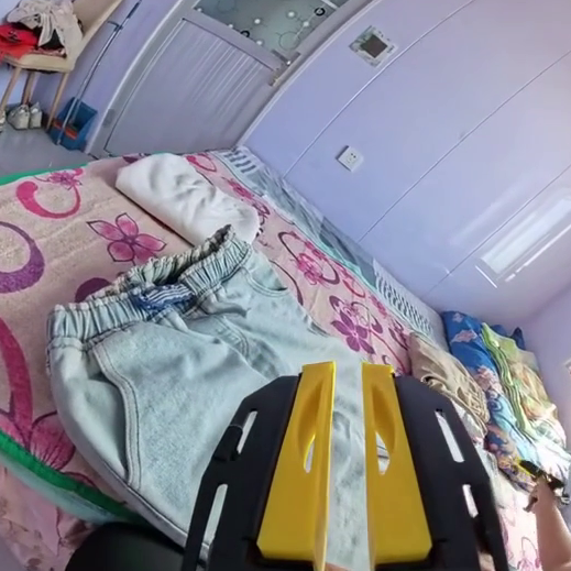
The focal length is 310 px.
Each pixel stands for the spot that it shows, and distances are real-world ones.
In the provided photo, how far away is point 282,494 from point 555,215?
2.599 m

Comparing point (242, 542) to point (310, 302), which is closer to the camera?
point (242, 542)

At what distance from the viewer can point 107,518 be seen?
0.268 meters

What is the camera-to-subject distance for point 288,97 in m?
1.786

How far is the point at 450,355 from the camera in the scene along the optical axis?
3.835 ft

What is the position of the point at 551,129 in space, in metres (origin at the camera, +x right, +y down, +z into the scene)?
(1.670, -1.212, 1.485)

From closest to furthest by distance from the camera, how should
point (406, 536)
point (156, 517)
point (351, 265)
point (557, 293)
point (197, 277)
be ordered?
1. point (406, 536)
2. point (156, 517)
3. point (197, 277)
4. point (351, 265)
5. point (557, 293)

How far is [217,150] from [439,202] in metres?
1.383

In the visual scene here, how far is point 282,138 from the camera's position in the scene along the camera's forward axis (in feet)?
6.196

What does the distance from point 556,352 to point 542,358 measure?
11.2 cm

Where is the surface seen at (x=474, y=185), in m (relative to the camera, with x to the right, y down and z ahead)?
(1.192, -0.731, 1.776)

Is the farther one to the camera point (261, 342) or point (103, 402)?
point (261, 342)

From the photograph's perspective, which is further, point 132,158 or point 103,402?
point 132,158

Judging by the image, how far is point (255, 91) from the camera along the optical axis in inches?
70.91

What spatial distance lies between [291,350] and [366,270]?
1.203m

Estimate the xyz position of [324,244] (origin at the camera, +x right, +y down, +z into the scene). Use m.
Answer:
(0.185, -0.204, 1.537)

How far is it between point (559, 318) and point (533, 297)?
27.9cm

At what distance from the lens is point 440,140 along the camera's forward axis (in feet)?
5.638

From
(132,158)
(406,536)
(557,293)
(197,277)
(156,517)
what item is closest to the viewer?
(406,536)

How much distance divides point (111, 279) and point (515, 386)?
1.753m

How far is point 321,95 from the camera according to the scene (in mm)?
1750

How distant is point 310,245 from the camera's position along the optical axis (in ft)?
4.402

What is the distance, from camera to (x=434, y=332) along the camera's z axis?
1.768 metres
